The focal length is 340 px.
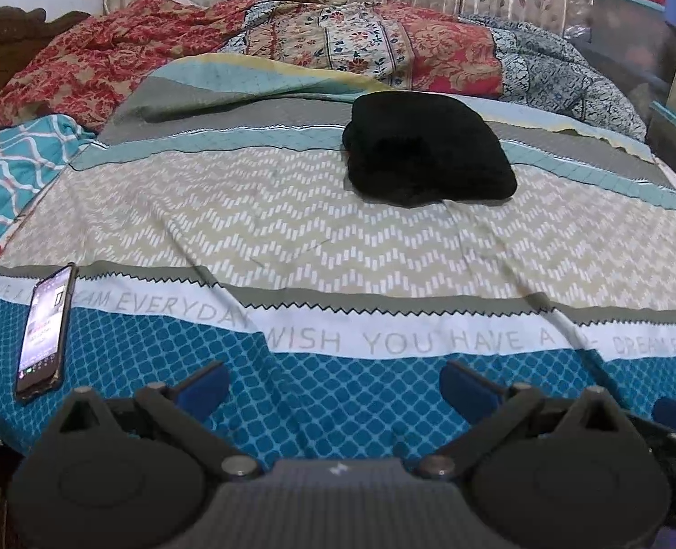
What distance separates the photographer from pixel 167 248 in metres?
0.320

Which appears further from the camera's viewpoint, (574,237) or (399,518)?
(574,237)

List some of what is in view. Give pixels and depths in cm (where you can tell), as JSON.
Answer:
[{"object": "phone", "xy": [45, 330]}, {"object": "black pants", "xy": [425, 149], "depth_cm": 37.1}]

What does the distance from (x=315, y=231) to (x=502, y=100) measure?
2.087 ft

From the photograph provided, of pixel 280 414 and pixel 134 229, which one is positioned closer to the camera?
pixel 280 414

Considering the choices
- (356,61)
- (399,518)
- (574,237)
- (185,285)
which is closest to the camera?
(399,518)

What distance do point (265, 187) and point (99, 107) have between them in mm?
609

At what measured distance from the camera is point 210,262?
0.305 m

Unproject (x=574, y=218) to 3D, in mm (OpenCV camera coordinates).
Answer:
(308, -77, 359)

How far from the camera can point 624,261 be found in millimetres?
304

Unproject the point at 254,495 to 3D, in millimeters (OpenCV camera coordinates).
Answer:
(-15, 39, 49)

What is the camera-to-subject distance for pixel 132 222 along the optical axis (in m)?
0.352

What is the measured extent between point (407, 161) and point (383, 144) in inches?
1.37

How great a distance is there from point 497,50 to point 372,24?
30.2cm

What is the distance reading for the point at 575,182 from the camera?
427mm

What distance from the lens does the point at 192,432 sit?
0.069 metres

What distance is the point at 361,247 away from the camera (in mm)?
327

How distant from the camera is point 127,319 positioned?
0.851 ft
